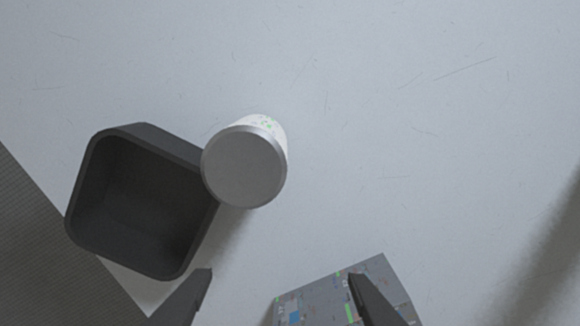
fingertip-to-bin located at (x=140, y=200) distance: 27 cm
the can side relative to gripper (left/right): left
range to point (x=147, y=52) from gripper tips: 28 cm
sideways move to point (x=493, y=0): 20 cm right
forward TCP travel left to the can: 9 cm
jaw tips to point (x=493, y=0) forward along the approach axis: 20 cm
